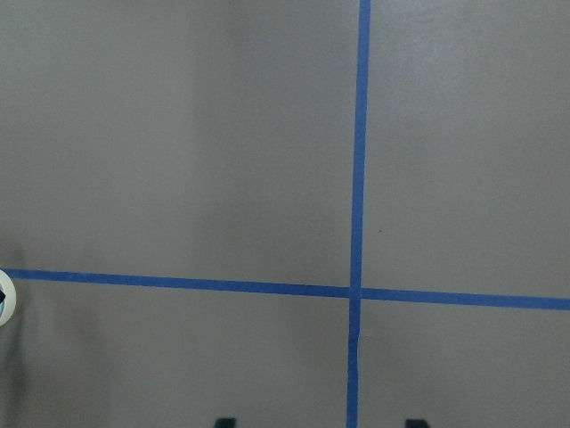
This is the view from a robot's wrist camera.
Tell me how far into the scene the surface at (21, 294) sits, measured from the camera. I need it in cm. Around 43.1 cm.
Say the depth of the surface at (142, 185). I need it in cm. Around 40.9 cm.
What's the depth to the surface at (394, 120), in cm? Around 37.0 cm.
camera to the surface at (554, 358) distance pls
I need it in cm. Around 35.0 cm.
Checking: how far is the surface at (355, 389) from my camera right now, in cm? Around 37.6 cm.
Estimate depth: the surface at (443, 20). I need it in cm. Around 36.3 cm.
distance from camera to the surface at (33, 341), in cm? Around 43.0 cm.
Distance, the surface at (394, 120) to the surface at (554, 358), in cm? Around 24.7 cm.
